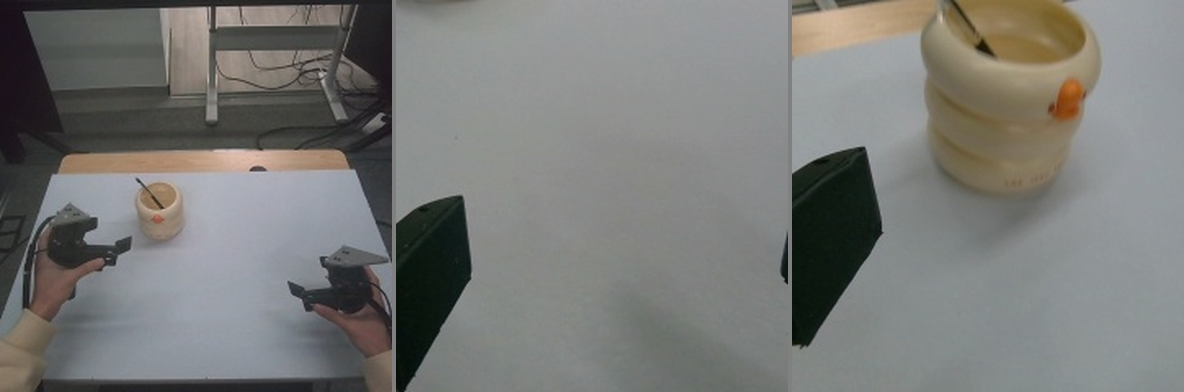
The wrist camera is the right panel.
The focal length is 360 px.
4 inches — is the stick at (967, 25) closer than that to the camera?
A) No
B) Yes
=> A
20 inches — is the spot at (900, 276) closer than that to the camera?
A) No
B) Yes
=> B
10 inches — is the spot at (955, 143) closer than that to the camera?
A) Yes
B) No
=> A
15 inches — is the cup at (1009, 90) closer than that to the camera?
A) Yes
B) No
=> A
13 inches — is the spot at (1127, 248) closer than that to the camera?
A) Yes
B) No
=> A
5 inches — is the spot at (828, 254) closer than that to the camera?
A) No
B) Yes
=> B
